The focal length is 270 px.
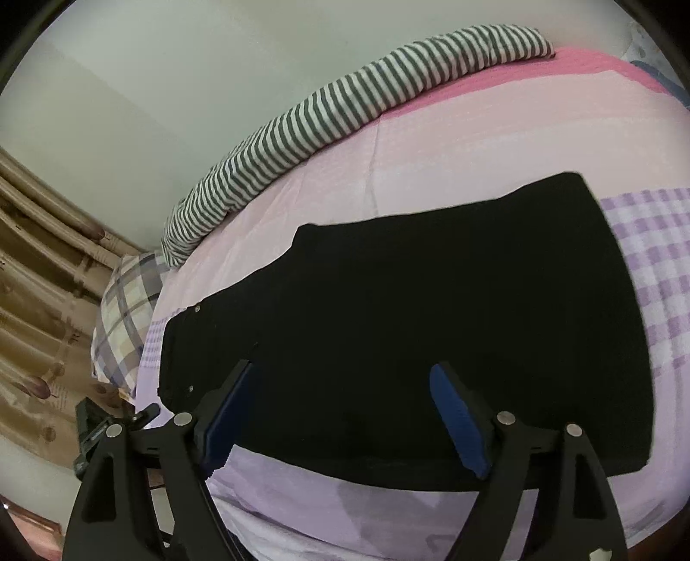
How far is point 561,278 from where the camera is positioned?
12.7 centimetres

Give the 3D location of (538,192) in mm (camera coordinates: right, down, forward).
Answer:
(152, -78, 155)

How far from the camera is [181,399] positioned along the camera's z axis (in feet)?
0.957

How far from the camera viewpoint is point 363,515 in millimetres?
135

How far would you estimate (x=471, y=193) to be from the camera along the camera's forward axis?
7.92 inches

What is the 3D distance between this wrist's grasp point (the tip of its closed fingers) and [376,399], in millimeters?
61

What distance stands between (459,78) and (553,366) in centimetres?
42.5

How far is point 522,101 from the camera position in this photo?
0.202 m

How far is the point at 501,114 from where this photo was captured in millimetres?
215

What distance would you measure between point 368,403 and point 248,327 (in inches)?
7.10

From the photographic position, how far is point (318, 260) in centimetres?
26.6

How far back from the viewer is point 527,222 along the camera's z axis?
15.5 centimetres

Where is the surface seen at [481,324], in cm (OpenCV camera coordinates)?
(8.8, 2.0, 15.2)

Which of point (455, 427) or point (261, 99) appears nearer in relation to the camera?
point (455, 427)

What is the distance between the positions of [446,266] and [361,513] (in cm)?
18.9

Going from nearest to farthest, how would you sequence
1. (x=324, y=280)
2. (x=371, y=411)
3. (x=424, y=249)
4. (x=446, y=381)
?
(x=446, y=381) < (x=371, y=411) < (x=424, y=249) < (x=324, y=280)

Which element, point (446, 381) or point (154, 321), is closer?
point (446, 381)

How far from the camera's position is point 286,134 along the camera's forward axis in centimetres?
38.2

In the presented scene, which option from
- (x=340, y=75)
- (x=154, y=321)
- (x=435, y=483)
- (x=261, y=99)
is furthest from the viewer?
(x=154, y=321)

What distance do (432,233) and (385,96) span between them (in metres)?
0.280

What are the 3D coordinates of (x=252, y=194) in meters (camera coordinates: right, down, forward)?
(-0.176, -0.191, 0.475)

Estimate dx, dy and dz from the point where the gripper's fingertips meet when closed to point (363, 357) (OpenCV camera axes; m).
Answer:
(0.014, 0.012, 0.065)

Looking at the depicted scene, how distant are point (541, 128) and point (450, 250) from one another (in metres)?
0.184

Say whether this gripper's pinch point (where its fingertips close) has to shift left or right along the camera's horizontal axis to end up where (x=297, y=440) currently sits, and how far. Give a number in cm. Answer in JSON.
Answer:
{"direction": "left", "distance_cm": 3.9}

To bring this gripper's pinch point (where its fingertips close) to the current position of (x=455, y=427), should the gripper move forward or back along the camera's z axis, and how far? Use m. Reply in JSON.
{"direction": "back", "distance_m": 0.046}

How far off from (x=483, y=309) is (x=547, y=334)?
47 millimetres

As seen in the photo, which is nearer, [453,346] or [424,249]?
[453,346]
